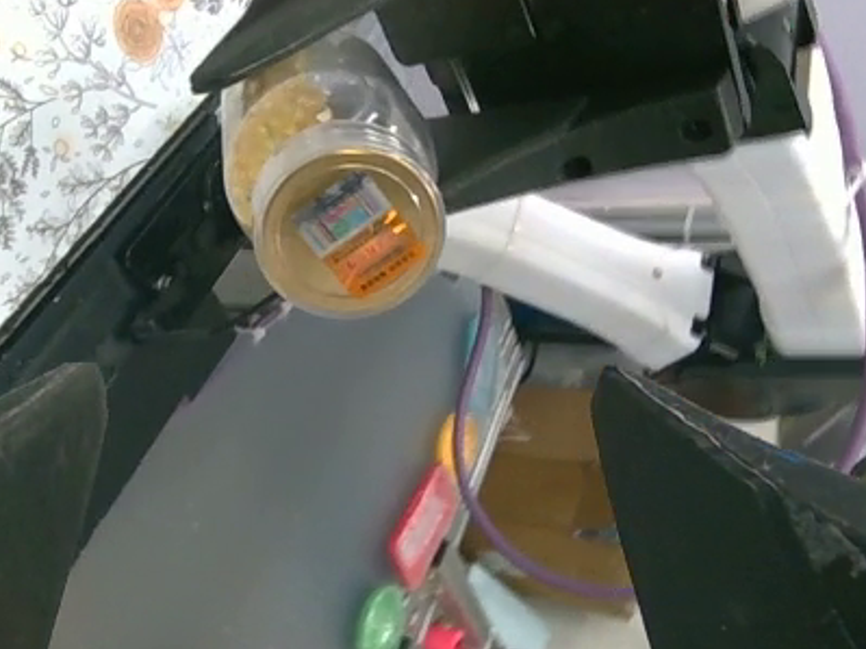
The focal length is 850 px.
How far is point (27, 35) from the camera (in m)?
0.443
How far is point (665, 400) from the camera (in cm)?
12.1
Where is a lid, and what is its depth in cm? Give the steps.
Position in the image: (352, 226)
Opposite edges: (255, 231), (443, 231)
Apparent span = 443 - 255 = 188 px
Real span ≈ 3.8 cm
Distance = focal length * real span / apparent span = 850 * 3.8 / 188 = 17.2 cm
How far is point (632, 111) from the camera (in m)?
0.224
